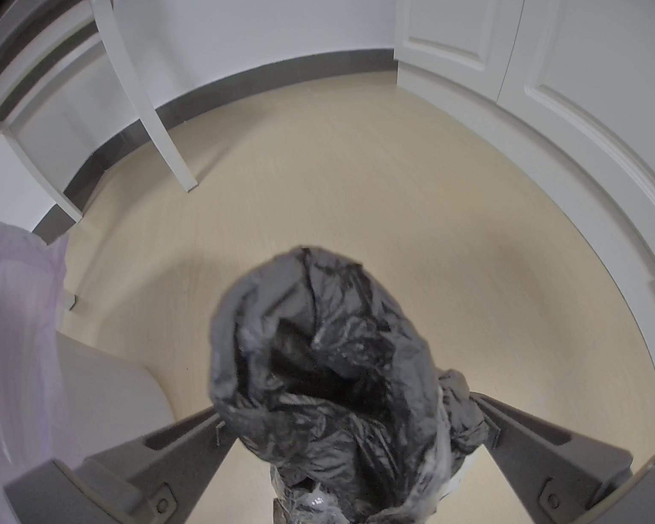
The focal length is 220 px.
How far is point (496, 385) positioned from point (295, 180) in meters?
0.368

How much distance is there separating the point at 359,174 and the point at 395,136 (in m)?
0.147

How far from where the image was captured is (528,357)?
15.4cm

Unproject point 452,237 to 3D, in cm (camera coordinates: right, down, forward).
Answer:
(15.2, -3.4, 24.4)

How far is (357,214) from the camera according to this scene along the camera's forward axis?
28.1 cm

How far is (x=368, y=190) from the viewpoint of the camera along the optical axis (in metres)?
0.304

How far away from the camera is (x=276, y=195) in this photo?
32.4 centimetres

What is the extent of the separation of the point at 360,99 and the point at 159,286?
61.3 cm

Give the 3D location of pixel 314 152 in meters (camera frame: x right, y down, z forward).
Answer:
(-0.026, -0.196, 0.379)

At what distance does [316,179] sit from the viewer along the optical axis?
1.087ft

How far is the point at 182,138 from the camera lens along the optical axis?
0.554 metres

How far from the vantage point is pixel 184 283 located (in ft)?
0.855

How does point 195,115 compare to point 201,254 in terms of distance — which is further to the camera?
point 195,115

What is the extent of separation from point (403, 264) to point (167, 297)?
0.970 ft

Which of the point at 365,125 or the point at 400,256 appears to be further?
the point at 365,125

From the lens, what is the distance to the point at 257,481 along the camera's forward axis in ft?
0.441

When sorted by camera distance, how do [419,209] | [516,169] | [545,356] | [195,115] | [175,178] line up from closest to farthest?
[545,356] < [419,209] < [516,169] < [175,178] < [195,115]

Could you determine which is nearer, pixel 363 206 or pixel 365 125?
pixel 363 206

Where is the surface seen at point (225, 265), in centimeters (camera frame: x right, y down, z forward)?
(-12.7, 0.2, 26.5)

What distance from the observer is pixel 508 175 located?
30.3cm

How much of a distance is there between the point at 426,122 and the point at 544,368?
19.88 inches

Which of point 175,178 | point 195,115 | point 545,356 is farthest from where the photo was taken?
point 195,115

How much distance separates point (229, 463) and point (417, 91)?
0.834 meters
